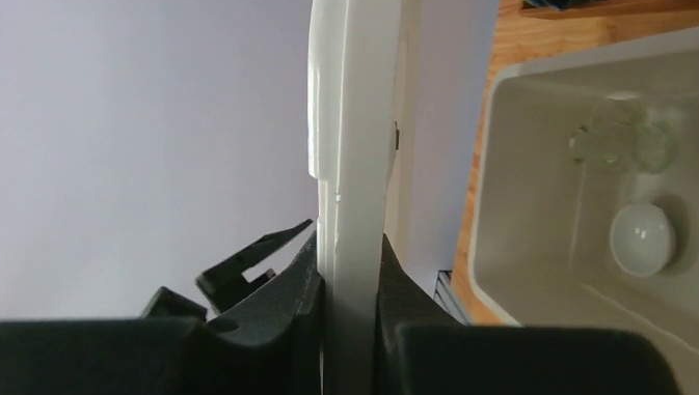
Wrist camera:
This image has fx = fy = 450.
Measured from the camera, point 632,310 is 14.6 in away.
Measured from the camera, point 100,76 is 28.2 in away.
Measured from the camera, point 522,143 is 16.1 in away.
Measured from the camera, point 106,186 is 30.6 in away.
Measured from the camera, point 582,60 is 11.0 in away.
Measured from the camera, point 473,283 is 16.8 in away.
